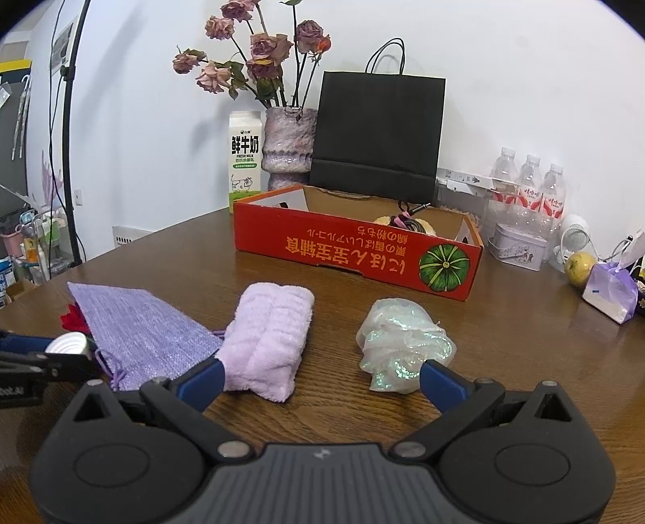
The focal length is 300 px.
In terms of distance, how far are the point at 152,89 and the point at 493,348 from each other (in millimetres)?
1173

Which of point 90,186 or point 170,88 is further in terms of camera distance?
point 90,186

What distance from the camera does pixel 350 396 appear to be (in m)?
0.192

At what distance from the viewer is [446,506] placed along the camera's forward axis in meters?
0.038

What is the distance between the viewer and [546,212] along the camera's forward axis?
1.606 ft

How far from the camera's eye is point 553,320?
30.6 centimetres

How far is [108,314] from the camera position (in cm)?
18.8

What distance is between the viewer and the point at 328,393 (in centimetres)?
19.3

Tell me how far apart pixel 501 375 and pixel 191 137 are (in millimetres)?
955

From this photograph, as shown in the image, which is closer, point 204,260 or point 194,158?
point 204,260

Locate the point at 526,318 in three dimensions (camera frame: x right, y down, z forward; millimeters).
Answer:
(250, 35, 307)

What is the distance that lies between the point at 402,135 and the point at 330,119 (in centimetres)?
14.8

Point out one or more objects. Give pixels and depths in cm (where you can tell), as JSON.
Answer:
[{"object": "tin", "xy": [517, 246], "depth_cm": 46.9}, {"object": "iridescent plastic wad", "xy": [403, 343], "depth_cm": 16.9}, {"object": "black paper bag", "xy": [377, 136], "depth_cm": 51.2}, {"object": "milk carton", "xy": [244, 161], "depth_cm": 57.9}, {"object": "yellow fruit", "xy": [581, 264]}, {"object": "rolled lilac towel", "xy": [270, 338], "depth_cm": 18.3}]

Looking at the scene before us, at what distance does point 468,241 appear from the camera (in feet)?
1.263

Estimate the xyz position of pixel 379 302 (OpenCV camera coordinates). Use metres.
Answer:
(0.039, 0.009, 0.206)

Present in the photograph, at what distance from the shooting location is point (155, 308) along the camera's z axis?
0.753 ft

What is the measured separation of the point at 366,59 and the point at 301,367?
679 mm

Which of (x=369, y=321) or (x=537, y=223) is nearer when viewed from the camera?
(x=369, y=321)
